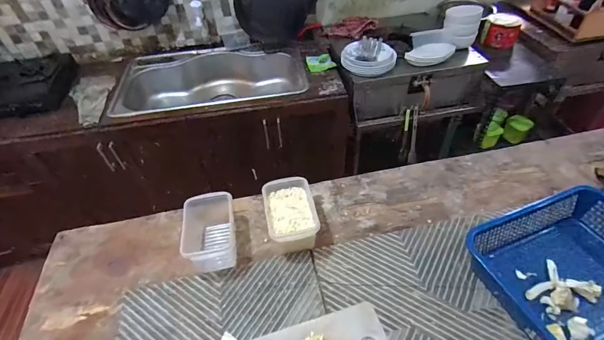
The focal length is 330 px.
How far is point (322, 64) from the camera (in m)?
1.47
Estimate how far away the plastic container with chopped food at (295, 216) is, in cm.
74.0
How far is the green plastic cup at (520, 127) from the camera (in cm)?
157.1
